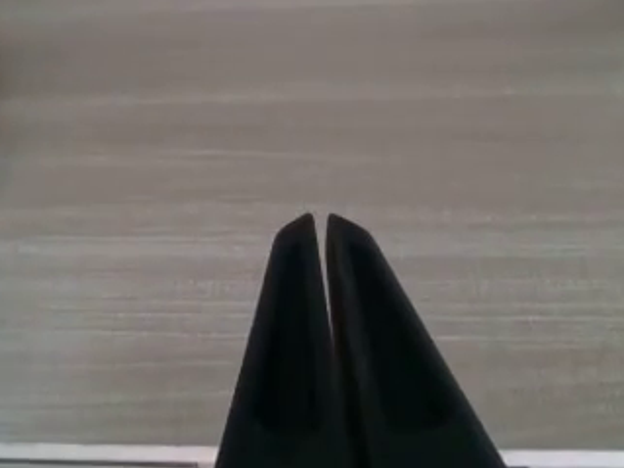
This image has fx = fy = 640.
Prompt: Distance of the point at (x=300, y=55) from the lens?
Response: Roughly 0.516m from the viewpoint.

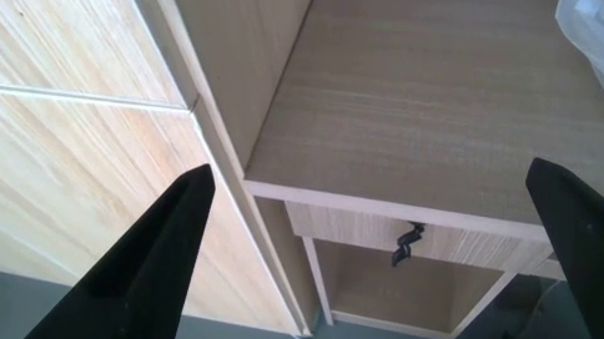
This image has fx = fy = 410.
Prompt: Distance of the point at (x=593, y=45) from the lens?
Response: Roughly 0.397m from the viewpoint.

